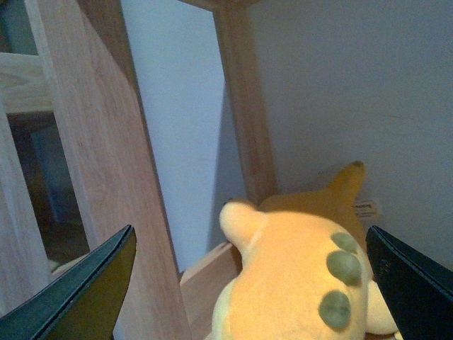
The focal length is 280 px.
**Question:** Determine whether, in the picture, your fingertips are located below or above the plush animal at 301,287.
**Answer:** The fingertips appear above the plush animal at 301,287 in the picture.

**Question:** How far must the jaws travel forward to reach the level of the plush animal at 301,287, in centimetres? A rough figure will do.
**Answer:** Projected onto the approach axis, the distance from the fingertips to the plush animal at 301,287 comes to 4 cm.

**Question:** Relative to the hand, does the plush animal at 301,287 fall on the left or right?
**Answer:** To grasp the plush animal at 301,287, the jaws have to slide right.

